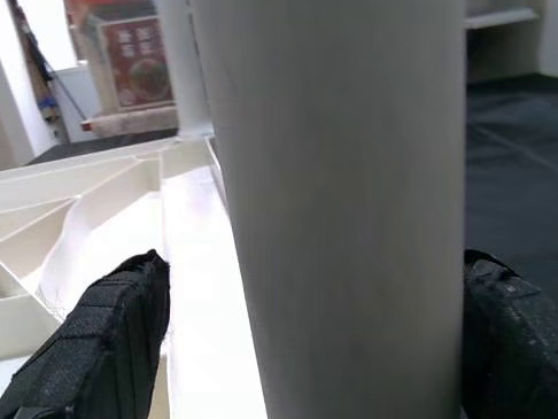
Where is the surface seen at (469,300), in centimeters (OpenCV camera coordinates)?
(3.3, 1.6, 8.2)

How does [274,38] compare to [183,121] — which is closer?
[274,38]

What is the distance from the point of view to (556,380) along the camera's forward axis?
0.062 meters

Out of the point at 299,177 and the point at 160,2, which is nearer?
the point at 299,177

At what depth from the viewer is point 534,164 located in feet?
1.390

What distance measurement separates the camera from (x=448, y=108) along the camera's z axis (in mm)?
68

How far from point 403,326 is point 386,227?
0.052 feet

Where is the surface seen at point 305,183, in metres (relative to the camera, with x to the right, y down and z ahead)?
(0.004, -0.004, 0.065)

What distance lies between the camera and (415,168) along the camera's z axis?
66 mm

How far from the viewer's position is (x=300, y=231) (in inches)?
2.66

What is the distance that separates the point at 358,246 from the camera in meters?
0.066

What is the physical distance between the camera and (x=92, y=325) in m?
0.069

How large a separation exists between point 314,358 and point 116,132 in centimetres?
105.4

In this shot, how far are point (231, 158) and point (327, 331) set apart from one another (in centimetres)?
3.1

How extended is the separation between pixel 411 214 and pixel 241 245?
0.028 metres

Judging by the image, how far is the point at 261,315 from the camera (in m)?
0.079

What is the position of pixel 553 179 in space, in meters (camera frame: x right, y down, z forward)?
(0.223, -0.024, 0.388)

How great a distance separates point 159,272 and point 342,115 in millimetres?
56

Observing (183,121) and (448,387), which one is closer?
(448,387)

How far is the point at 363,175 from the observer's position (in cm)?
6.4

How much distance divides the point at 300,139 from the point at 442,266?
0.029 metres
